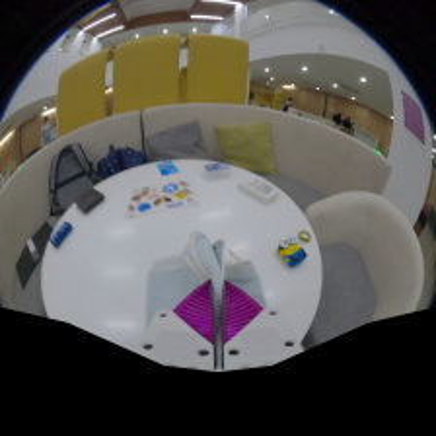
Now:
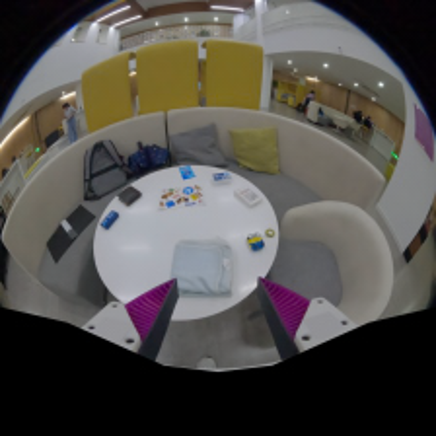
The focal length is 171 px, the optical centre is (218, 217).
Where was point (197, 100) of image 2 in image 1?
[177, 96]
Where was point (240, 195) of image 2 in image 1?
[248, 188]
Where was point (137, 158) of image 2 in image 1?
[107, 163]
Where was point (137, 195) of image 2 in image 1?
[98, 199]
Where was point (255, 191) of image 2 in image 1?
[267, 183]
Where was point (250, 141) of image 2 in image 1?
[240, 137]
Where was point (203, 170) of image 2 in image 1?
[189, 163]
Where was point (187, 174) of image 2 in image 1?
[168, 169]
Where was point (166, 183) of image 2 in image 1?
[139, 182]
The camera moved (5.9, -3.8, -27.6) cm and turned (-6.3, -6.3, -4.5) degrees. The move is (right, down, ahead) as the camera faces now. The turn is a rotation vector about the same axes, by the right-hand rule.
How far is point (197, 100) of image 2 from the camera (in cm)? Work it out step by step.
Same point in image 1: (177, 96)
Lens distortion: too large to triangulate
Estimated depth: about 130.5 cm
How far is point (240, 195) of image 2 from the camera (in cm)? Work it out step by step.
Same point in image 1: (248, 188)
Lens distortion: small
Without the rotation = (248, 188) rotated by (6.3, 6.3, 4.5) degrees = (272, 171)
Parallax in x = 272 - 240 = 32 px
Pixels from centre = 272 - 218 = 54 px
Depth = (focal length * move right - pixels from centre * move ahead) / parallax = (171 * 5.9 - 54 * (-27.6)) / 32 = (1008.9 - (-1490.4)) / 32 = 2499.3 / 32 = 78.1 cm
